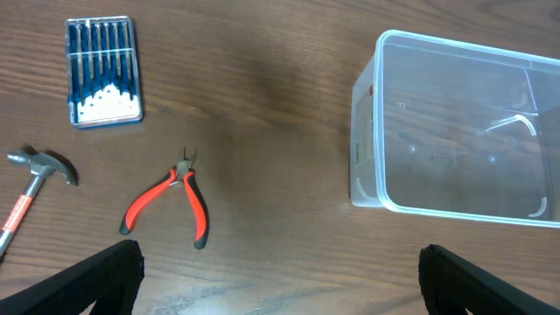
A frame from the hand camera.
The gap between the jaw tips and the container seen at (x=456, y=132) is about 37.9 centimeters.
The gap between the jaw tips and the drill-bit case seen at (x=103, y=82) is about 32.7 centimeters.
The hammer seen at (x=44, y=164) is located 30.8 centimeters from the end effector's fingertips.
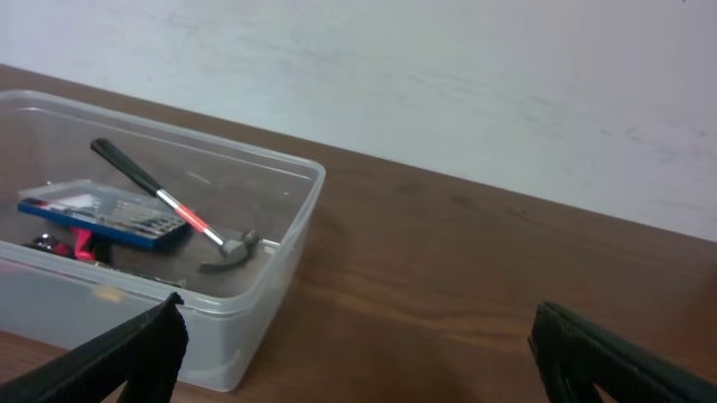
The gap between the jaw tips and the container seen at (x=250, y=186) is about 28.3 centimeters.
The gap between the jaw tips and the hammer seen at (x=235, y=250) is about 27.3 centimeters.
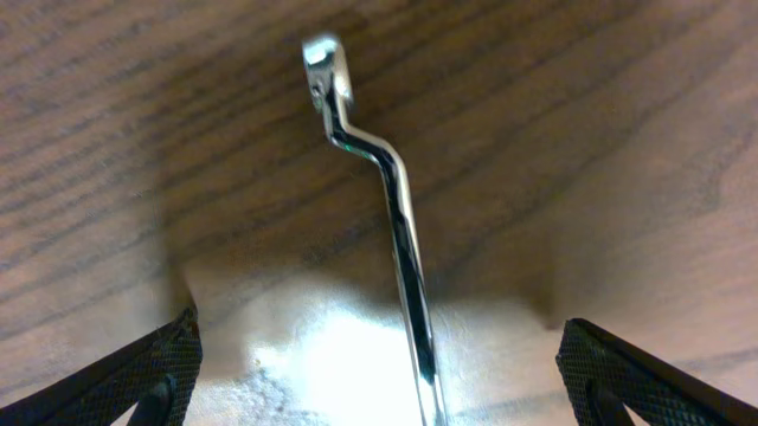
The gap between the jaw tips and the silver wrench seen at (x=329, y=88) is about 6.4 centimeters.
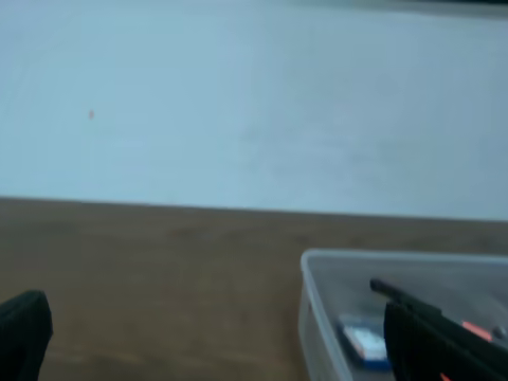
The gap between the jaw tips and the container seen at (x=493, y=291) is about 44.2 centimeters.
